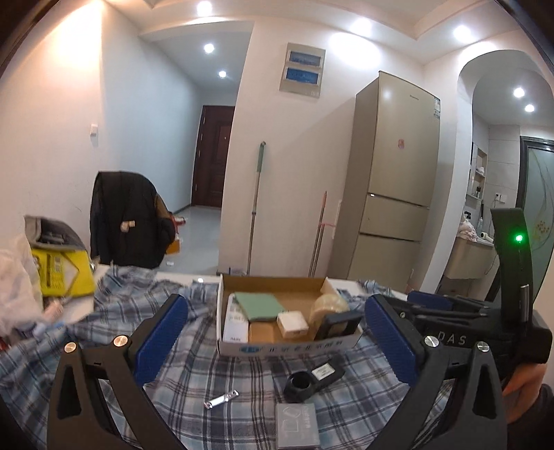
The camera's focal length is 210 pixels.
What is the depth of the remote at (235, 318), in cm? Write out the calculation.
Real size ~ 3.7 cm
Opposite edges: (225, 318), (247, 319)
Size in pixels = sqrt((247 - 225)**2 + (319 - 318)**2) = 22 px
Distance = focal length * real size / size in pixels = 210 * 3.7 / 22 = 35.3 cm
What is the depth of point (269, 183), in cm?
160.8
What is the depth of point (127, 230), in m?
1.122
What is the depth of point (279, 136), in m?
1.508
